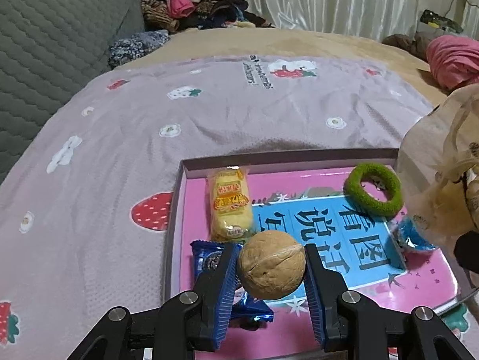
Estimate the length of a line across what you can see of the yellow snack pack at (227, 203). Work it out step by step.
Physical span ≈ 4.0 cm
Edge pixels: (211, 204), (250, 203)
Apparent span = sqrt((250 - 211)^2 + (204 - 203)^2) = 39 px
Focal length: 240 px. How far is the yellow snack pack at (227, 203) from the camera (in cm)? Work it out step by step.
Distance from the camera = focal length * physical span / apparent span = 240 * 4.0 / 39 = 24.6 cm
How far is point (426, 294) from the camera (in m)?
0.195
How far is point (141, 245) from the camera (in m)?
0.224
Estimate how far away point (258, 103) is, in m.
0.426
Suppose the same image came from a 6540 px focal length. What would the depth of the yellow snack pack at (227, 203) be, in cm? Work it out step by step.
Distance from the camera = focal length * physical span / apparent span = 6540 * 4.0 / 39 = 670.8 cm
